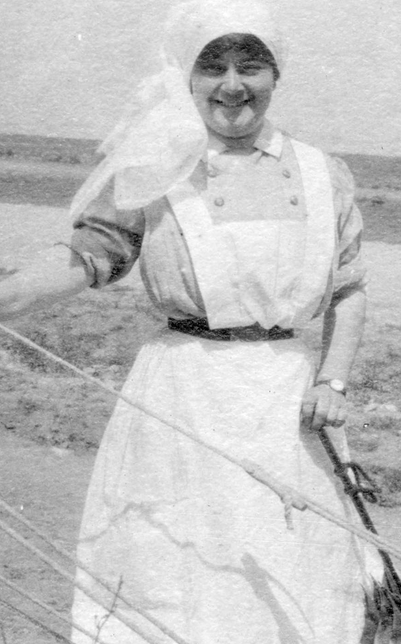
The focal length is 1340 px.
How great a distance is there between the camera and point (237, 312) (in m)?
2.51

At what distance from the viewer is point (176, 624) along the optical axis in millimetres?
2529

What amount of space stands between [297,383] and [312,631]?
479mm

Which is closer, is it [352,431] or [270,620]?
[270,620]

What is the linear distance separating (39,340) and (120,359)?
18.7 inches

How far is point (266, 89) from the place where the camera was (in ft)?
8.41

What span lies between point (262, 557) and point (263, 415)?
0.27m

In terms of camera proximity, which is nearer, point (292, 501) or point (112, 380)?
point (292, 501)

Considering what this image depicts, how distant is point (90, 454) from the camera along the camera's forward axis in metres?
3.94

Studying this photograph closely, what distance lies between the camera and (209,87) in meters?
2.56

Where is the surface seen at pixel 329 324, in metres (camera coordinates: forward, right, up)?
(2.67, 0.26, 0.00)

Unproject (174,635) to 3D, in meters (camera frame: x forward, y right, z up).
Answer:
(2.44, -0.05, -0.58)

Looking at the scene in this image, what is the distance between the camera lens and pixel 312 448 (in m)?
2.60

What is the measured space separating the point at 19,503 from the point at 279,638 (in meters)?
1.42

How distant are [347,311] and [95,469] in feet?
1.95

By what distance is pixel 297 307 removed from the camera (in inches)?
101

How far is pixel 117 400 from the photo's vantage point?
270cm

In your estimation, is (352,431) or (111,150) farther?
(352,431)

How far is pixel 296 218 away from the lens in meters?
2.58

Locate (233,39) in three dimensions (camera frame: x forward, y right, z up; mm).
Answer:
(2531, 62, 527)

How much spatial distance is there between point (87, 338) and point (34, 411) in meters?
0.46
